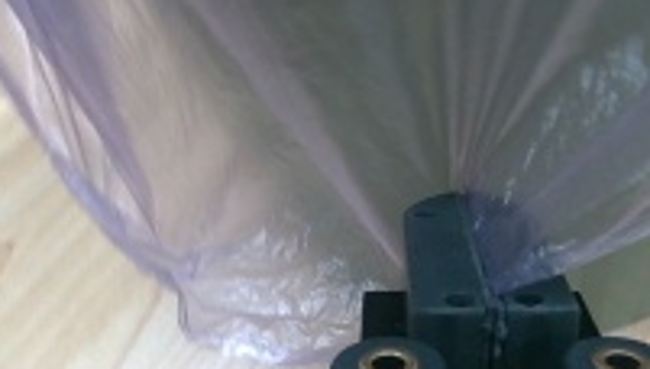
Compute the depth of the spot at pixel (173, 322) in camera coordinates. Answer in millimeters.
The depth of the spot at pixel (173, 322) is 220 millimeters.
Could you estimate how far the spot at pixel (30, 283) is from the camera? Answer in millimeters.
The spot at pixel (30, 283) has a depth from the camera of 246 millimeters.
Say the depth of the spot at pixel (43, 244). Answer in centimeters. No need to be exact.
The spot at pixel (43, 244) is at a depth of 26 centimeters.
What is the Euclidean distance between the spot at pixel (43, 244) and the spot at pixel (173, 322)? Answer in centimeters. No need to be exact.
The real-world distance between the spot at pixel (43, 244) and the spot at pixel (173, 322) is approximately 7 centimeters.
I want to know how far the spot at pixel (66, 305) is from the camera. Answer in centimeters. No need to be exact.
The estimated depth of the spot at pixel (66, 305) from the camera is 23 centimeters.
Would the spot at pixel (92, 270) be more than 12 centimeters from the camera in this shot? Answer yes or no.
yes
